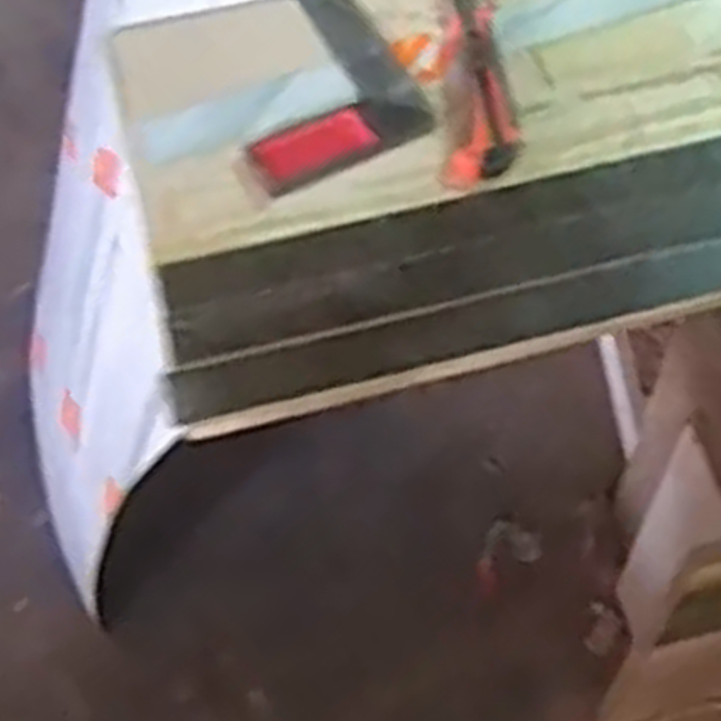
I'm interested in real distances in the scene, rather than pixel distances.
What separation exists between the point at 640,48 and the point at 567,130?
0.294ft

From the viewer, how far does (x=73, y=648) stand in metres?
1.619

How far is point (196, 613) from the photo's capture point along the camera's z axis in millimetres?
1609

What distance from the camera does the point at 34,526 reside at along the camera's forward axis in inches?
66.84

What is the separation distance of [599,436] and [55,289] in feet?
2.401

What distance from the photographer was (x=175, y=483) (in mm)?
1629

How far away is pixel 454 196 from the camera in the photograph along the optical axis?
32.83 inches

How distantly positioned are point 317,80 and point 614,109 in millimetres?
203

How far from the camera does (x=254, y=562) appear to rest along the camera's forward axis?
5.334ft

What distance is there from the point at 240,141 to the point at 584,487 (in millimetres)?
876

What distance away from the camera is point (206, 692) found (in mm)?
1497

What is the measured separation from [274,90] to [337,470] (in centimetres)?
82.9

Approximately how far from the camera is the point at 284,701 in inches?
63.13

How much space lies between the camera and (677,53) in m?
0.889

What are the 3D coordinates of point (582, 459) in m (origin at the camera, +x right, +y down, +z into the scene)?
(0.271, 0.120, 1.610)

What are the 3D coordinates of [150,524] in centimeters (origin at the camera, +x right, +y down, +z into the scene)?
(-25.3, 19.6, 162.7)

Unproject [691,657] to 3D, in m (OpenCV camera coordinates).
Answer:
(0.352, 0.313, 1.418)

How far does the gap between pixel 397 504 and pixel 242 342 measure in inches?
34.03
